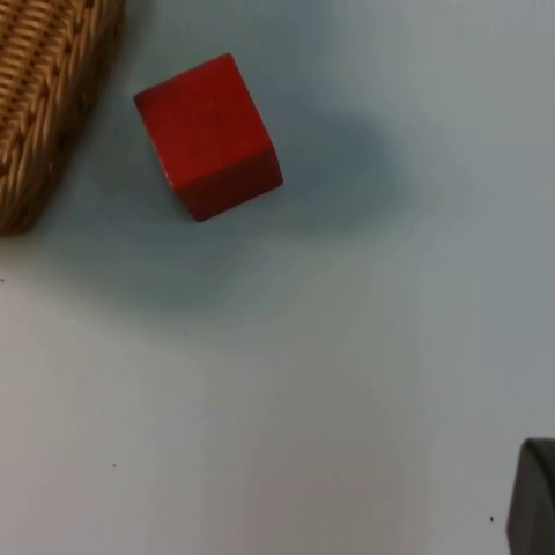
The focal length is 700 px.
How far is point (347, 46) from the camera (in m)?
0.363
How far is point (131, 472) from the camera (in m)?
0.332
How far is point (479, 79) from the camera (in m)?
0.352
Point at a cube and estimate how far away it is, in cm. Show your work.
Position in the image: (205, 133)
Opposite edges: (179, 74), (239, 204)
Size in pixels = √((239 - 179)² + (204 - 74)²) = 143 px
True size ≈ 6.6 cm
Distance from the camera = focal length × true size / size in pixels = 700 × 6.6 / 143 = 32.3 cm
